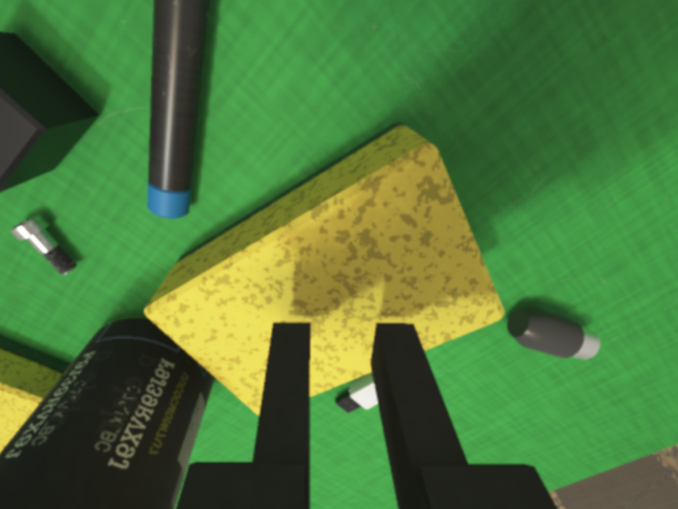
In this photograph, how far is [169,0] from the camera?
9.3cm

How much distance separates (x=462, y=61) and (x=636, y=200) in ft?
0.312

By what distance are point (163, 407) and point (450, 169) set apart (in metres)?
0.148

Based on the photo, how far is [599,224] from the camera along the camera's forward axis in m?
0.154

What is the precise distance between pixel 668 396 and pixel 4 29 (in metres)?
0.358

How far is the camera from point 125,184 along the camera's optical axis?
0.130 metres

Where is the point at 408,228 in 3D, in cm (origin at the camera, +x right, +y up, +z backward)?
(2.0, 0.7, -10.4)

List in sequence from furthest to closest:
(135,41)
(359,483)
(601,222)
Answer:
(359,483) → (601,222) → (135,41)

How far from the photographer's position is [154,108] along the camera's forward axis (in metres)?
0.106

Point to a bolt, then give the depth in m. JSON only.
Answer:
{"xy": [43, 243], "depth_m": 0.130}

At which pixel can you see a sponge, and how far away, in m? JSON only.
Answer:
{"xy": [333, 269], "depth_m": 0.109}

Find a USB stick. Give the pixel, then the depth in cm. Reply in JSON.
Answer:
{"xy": [358, 395], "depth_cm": 18.6}

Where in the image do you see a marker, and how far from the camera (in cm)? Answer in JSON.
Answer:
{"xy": [177, 78], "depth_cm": 10.2}

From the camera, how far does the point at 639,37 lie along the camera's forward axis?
0.398 feet

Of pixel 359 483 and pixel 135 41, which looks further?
pixel 359 483

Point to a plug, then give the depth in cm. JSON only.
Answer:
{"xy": [552, 333], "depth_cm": 15.9}

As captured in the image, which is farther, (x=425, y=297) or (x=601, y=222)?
(x=601, y=222)

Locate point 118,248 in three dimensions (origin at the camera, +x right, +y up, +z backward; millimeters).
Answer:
(-98, 2, -143)

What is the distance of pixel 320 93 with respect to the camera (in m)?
0.121

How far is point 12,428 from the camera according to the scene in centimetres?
16.0

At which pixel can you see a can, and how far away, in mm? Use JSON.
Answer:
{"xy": [81, 472], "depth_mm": 96}

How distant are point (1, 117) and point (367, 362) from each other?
0.138 metres

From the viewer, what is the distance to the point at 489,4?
0.371 ft
